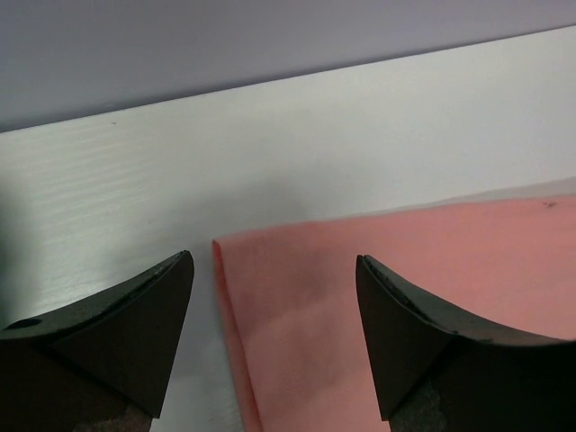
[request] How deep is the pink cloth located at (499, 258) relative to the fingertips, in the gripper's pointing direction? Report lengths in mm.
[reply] 55 mm forward.
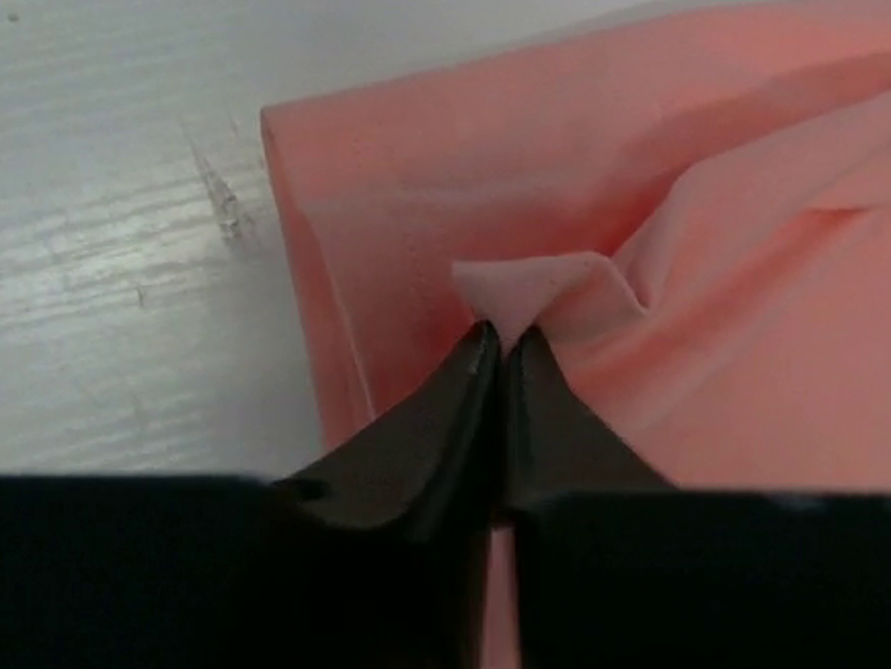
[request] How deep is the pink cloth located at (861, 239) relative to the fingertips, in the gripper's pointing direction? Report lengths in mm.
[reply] 70 mm forward.
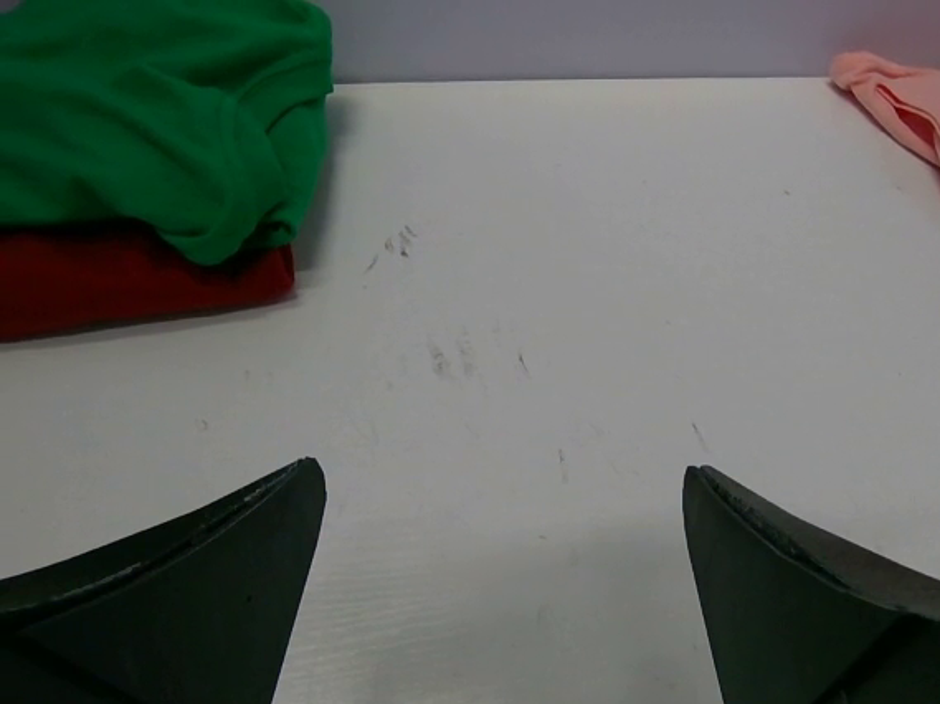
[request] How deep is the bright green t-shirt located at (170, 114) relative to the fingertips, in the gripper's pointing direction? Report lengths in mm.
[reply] 201 mm forward.
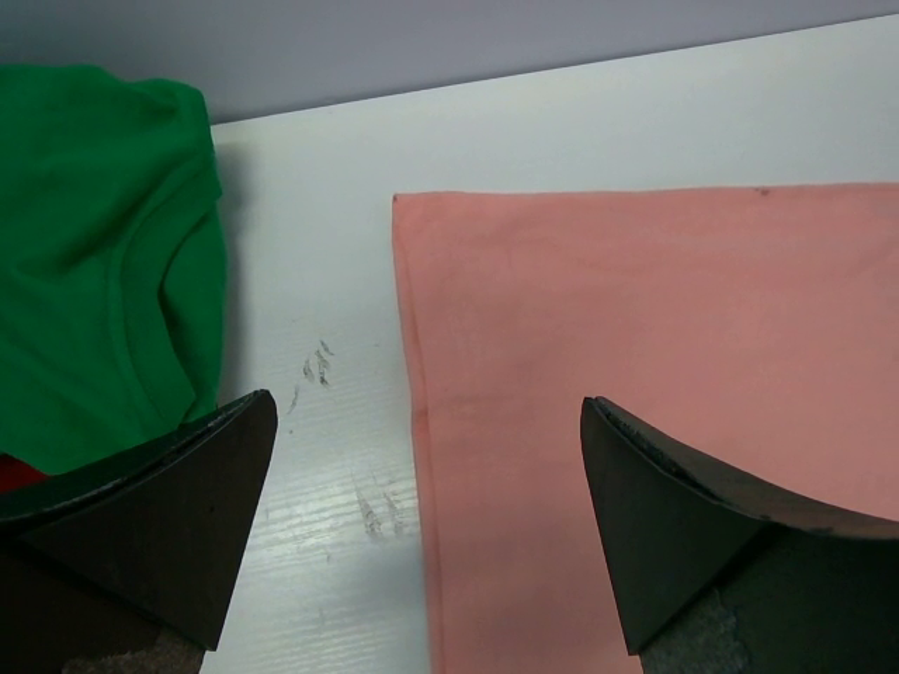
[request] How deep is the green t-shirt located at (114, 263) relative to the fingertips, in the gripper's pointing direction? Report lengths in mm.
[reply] 105 mm forward.
